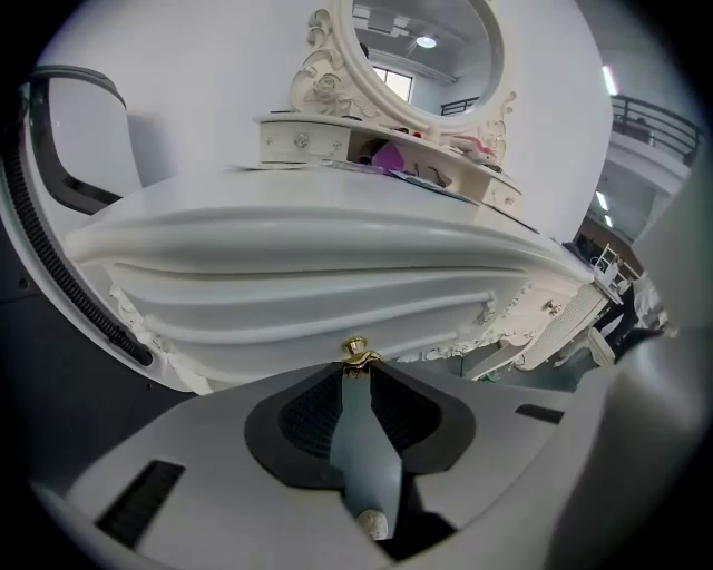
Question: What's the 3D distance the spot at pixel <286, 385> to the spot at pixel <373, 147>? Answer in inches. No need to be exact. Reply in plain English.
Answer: The segment joining the spot at pixel <286, 385> and the spot at pixel <373, 147> has a length of 17 inches.

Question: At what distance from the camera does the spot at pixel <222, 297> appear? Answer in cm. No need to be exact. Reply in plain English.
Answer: Looking through the camera, the spot at pixel <222, 297> is about 7 centimeters away.

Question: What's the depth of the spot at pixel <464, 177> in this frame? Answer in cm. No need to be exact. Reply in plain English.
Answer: The estimated depth of the spot at pixel <464, 177> from the camera is 40 centimeters.

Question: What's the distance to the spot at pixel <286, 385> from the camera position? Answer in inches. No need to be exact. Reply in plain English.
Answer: The depth of the spot at pixel <286, 385> is 3 inches.

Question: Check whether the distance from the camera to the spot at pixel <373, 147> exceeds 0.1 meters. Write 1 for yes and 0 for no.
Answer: 1

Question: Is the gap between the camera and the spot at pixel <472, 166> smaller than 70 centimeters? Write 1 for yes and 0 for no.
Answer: 1

